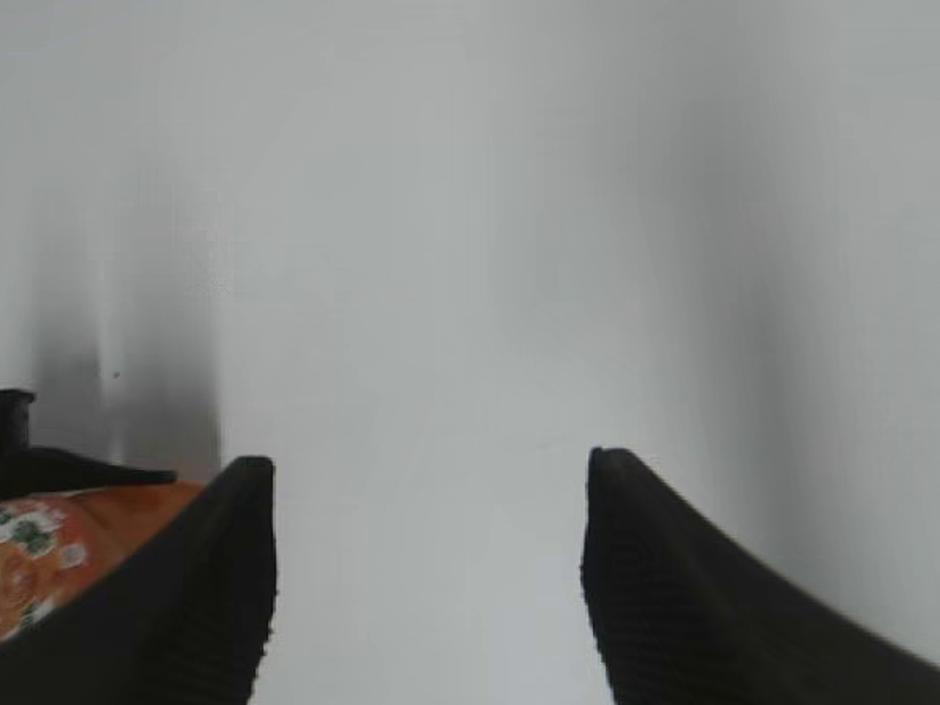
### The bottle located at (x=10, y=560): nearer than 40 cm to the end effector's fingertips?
yes

